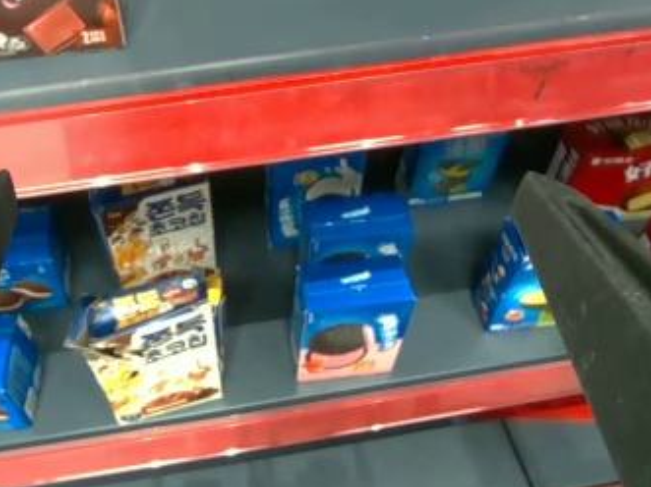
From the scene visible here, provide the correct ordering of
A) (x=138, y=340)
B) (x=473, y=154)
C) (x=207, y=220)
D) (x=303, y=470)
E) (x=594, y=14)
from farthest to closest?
(x=303, y=470)
(x=473, y=154)
(x=207, y=220)
(x=138, y=340)
(x=594, y=14)

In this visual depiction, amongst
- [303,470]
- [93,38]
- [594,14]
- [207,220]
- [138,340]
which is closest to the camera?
[93,38]

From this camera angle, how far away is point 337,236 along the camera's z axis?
23.57 inches

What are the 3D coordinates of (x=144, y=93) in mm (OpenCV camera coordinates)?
(-83, -70, 285)

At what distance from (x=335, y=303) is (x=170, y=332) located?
0.14 m

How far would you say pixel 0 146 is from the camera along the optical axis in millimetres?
271

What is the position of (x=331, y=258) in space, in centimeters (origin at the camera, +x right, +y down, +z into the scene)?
(0.3, 1.3, 59.3)

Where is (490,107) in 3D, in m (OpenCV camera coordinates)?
(0.079, -0.067, 0.331)

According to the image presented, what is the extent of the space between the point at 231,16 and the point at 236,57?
0.109 feet

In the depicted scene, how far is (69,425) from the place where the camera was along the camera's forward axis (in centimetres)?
57.2

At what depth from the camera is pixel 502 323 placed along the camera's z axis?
691 mm

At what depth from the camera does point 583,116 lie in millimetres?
349

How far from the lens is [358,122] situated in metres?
0.32

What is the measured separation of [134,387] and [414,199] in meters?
0.41

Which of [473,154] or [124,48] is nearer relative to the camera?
[124,48]

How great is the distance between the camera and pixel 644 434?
9.9cm

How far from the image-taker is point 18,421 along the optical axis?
1.807 feet

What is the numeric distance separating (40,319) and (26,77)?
1.395 ft

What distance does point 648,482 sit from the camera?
0.10 metres

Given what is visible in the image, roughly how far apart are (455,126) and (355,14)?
0.07 meters

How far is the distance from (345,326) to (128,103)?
0.33 metres

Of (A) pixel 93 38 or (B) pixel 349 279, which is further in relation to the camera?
(B) pixel 349 279

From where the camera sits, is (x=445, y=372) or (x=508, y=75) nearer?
(x=508, y=75)
